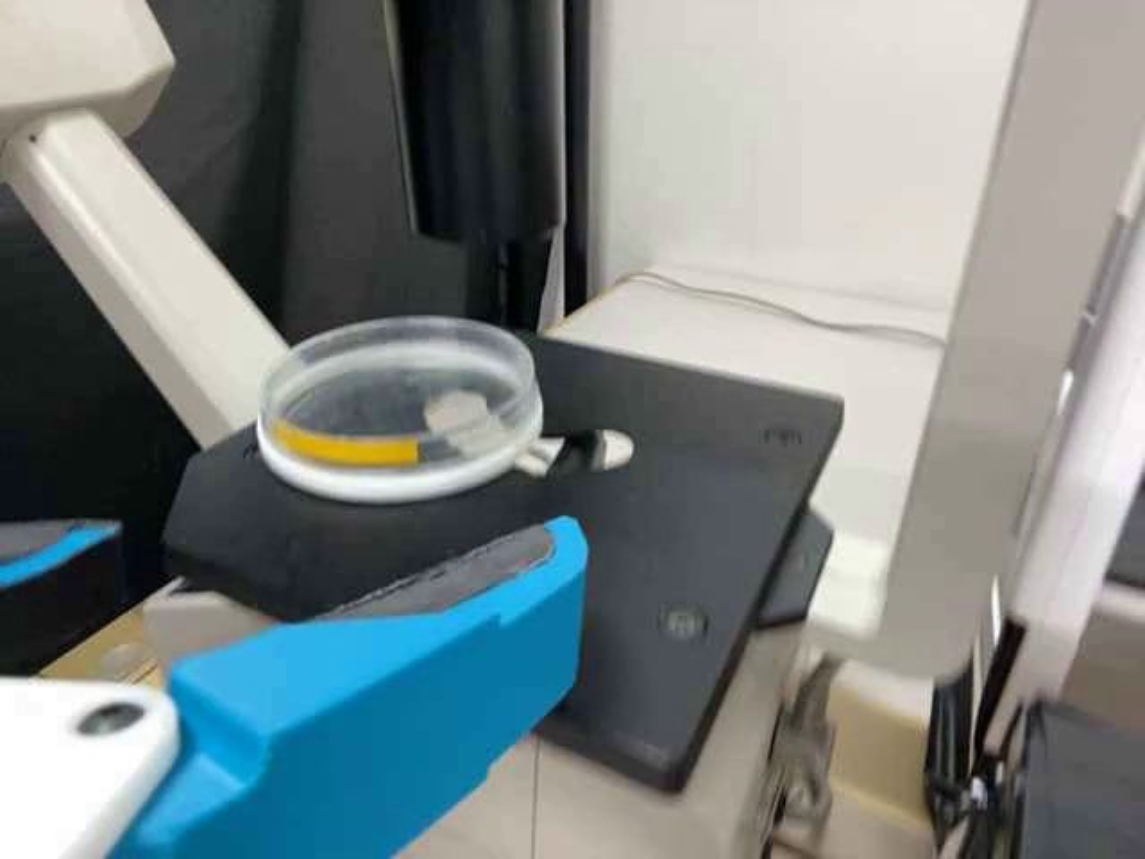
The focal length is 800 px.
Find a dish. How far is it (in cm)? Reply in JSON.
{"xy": [398, 408], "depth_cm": 27.5}
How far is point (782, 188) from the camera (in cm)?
85.2
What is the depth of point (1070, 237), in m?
0.150
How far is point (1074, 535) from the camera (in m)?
0.218
